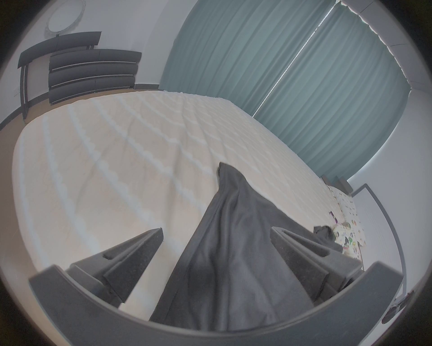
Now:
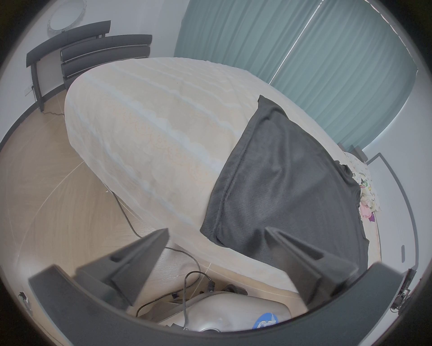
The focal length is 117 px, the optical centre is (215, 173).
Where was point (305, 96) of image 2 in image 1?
[290, 128]
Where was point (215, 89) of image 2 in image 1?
[140, 174]
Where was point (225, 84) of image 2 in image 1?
[171, 148]
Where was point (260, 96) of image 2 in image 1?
[221, 166]
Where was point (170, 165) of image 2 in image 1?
out of view
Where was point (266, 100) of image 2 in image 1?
[228, 174]
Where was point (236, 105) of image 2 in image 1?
[160, 214]
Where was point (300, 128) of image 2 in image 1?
[273, 212]
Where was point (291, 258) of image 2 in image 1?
on the gripper
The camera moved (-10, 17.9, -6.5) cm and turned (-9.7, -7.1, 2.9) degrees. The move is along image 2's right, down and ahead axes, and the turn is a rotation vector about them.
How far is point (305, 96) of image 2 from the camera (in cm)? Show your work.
Match in image 1: (290, 128)
Lens distortion: too large to triangulate
Depth ≈ 108.4 cm
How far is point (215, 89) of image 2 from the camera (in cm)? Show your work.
Match in image 1: (140, 174)
Lens distortion: too large to triangulate
Depth ≈ 24.7 cm
